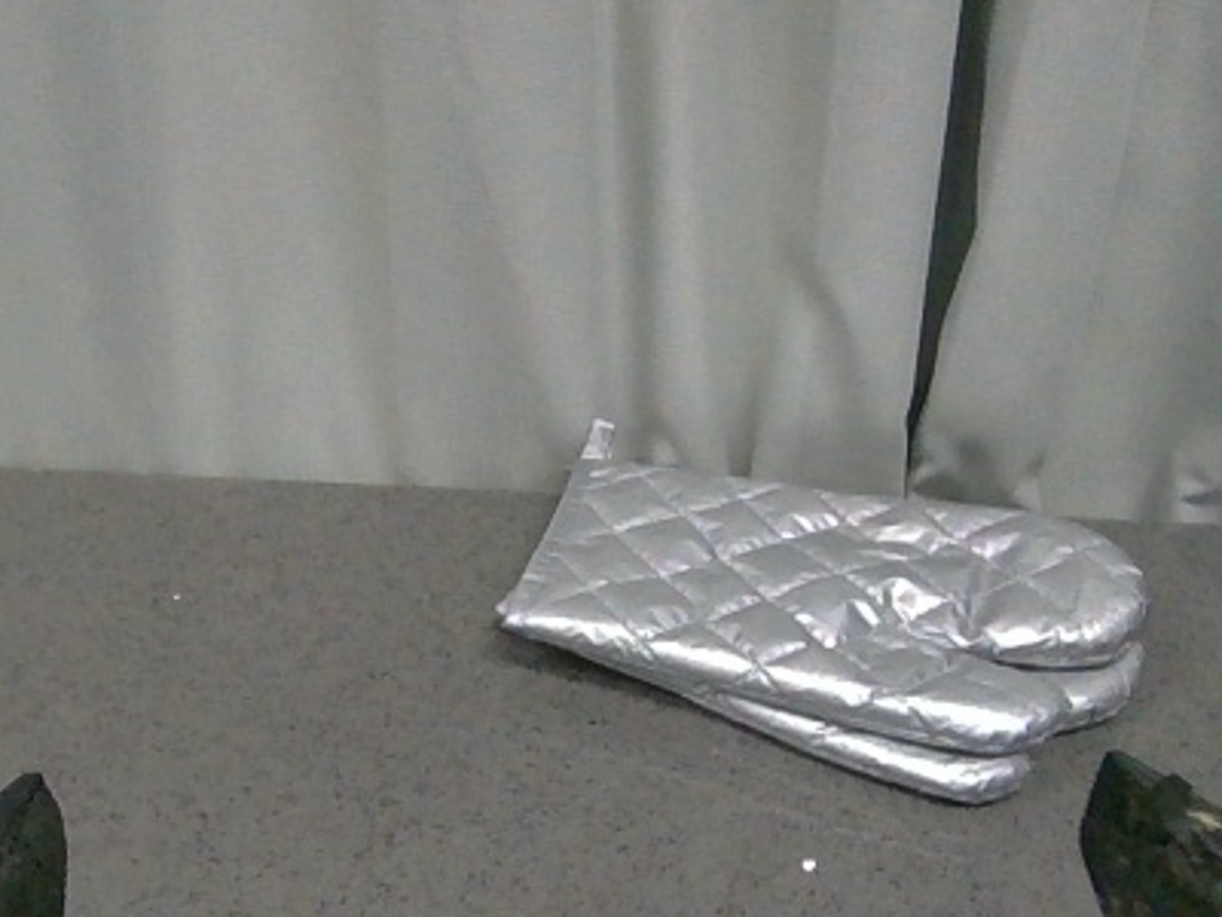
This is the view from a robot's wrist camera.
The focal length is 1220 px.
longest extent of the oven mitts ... 10.0 inches
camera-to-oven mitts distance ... 20.1 inches
